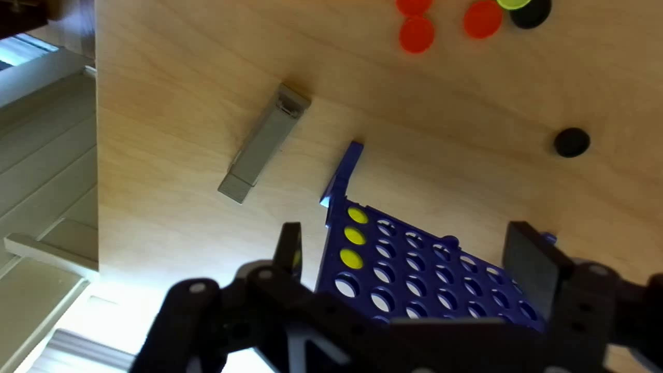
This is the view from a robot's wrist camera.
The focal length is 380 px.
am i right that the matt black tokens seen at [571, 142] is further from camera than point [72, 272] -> nope
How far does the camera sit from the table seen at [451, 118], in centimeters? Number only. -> 39.5
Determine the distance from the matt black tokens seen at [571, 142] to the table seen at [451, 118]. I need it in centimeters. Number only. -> 12.1
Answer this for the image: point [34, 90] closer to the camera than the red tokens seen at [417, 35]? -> nope
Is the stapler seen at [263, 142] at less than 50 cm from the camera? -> yep
